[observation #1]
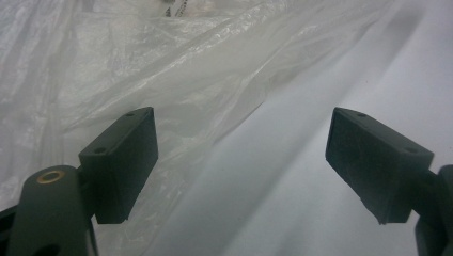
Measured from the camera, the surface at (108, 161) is 7 centimetres away.
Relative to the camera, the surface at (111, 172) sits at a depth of 7 centimetres.
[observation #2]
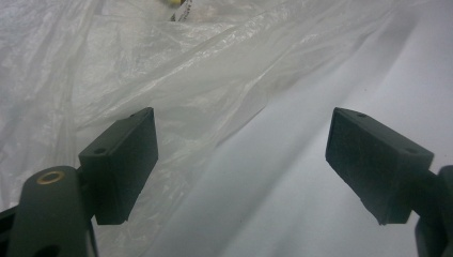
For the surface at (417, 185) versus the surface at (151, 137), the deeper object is the surface at (151, 137).
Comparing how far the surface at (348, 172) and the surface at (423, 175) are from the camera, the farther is the surface at (348, 172).
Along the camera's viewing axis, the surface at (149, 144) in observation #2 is 10 centimetres out.
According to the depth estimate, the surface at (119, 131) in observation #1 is 8 centimetres from the camera.
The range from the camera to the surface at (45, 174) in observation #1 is 7 centimetres.
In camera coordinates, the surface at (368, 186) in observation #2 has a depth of 9 centimetres.
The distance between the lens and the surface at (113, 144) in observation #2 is 7 centimetres.
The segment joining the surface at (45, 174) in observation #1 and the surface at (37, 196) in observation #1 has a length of 1 centimetre.
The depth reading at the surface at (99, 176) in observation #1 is 7 centimetres.
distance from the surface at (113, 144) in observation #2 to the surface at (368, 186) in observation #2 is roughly 9 centimetres
